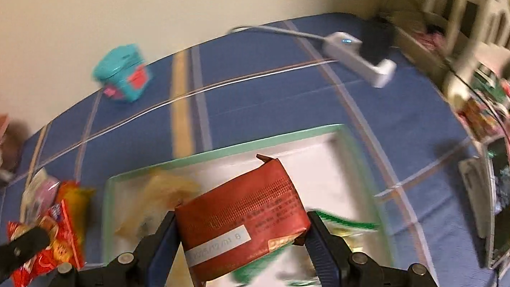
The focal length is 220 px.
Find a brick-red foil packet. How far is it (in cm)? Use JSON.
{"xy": [241, 217], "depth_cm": 10.1}
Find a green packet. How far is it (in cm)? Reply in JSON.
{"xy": [335, 220], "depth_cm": 18.6}
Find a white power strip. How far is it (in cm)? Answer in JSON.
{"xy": [360, 59], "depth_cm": 27.2}
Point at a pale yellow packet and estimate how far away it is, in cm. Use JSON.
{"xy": [166, 191], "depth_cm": 21.7}
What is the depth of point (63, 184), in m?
0.295
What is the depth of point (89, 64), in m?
0.367
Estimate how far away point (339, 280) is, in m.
0.065
